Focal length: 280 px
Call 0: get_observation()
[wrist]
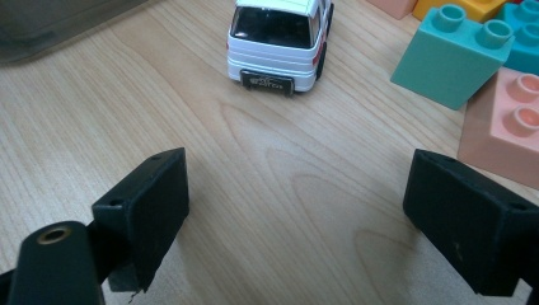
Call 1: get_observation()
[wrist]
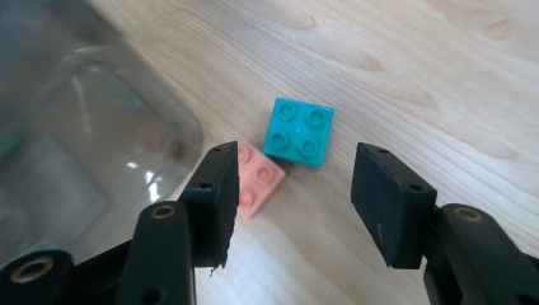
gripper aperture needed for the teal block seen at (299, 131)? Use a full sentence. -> The physical width of the teal block seen at (299, 131) comes out to 3 cm.
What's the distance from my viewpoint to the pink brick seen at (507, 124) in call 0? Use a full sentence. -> The pink brick seen at (507, 124) in call 0 has a depth from the camera of 9 cm.
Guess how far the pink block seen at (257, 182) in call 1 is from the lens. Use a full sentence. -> The pink block seen at (257, 182) in call 1 is at a depth of 14 cm.
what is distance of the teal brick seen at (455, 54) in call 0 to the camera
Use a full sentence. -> Along the camera's viewing axis, the teal brick seen at (455, 54) in call 0 is 10 cm out.
